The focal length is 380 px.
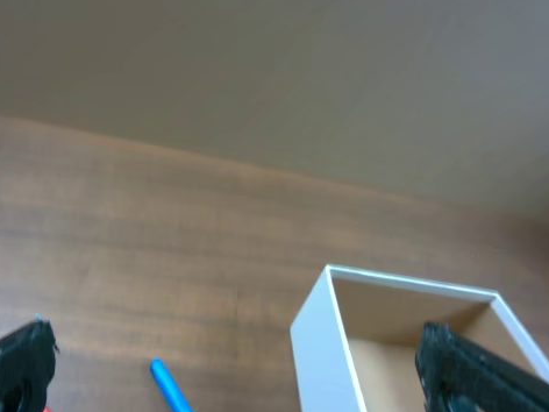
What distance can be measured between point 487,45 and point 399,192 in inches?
10.61

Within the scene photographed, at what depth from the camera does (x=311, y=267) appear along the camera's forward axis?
0.496m

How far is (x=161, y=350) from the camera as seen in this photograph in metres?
0.341

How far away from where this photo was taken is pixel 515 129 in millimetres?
670

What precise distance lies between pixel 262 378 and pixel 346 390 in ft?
0.349

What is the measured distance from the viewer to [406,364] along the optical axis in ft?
1.370

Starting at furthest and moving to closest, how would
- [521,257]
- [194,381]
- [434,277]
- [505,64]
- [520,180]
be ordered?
[520,180]
[521,257]
[505,64]
[434,277]
[194,381]

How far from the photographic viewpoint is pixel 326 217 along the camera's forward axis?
59.7cm

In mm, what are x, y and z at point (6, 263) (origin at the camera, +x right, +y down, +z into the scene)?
(-273, 59, 358)

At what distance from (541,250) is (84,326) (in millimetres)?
756

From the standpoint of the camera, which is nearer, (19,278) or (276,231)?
(19,278)

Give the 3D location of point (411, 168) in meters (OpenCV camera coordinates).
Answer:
(0.241, -0.067, 0.698)

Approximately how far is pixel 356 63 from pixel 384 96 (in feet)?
0.240

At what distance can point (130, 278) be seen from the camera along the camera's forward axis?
1.286 ft

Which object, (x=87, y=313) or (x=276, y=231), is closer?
(x=87, y=313)

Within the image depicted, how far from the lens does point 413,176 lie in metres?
0.710

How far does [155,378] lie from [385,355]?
245 mm

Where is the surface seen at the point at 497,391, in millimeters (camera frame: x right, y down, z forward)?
(40, 33, 71)

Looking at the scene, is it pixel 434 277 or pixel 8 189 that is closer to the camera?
pixel 8 189

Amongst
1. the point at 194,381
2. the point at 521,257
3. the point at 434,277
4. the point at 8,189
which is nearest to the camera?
the point at 194,381

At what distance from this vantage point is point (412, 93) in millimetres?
607

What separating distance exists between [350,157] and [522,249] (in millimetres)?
344

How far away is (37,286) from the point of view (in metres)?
0.349
